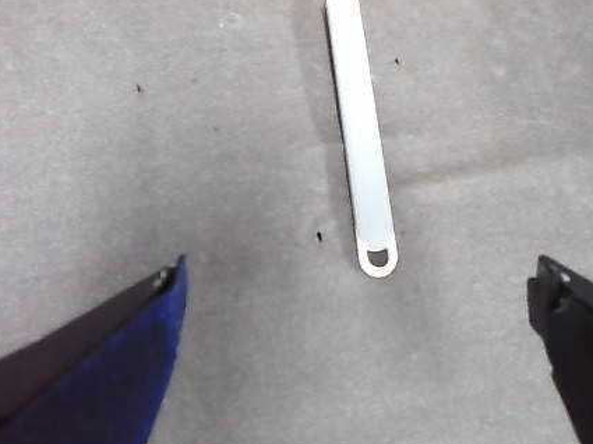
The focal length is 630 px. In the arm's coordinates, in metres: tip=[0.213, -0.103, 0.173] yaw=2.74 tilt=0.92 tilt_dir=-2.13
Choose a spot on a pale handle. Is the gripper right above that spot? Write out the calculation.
Pale handle: at (373, 221)
Spot straight below the gripper: (286, 413)
Error right in the picture ≈ 0.036 m
Error up in the picture ≈ 0.086 m
Picture right, in the arm's axes = (cos(yaw), sin(yaw)) = (cos(2.74), sin(2.74)) = (-0.920, 0.391)
Picture up, in the arm's axes = (-sin(yaw), cos(yaw)) = (-0.391, -0.920)
Move = error right · picture right + error up · picture up = 0.036 · (-0.920, 0.391) + 0.086 · (-0.391, -0.920) = (-0.067, -0.065) m
Target = tip + move = (0.213, -0.103) + (-0.067, -0.065) = (0.146, -0.168) m
Length of the move = √((-0.067)² + (-0.065)²) = 0.093 m
Lined up (within 0.02 m)? 0.093 ≥ 0.02, so no
